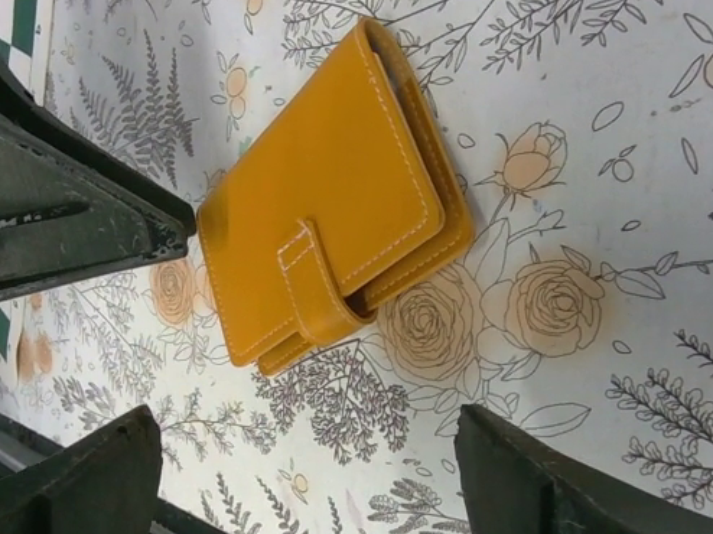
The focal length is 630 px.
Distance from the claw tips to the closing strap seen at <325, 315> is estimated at 5.3cm.
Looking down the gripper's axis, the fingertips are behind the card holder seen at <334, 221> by 7.1cm.
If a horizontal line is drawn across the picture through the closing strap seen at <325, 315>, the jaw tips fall below it.
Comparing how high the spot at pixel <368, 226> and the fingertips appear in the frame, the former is higher.
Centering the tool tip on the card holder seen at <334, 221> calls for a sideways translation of 0.7cm to the right.
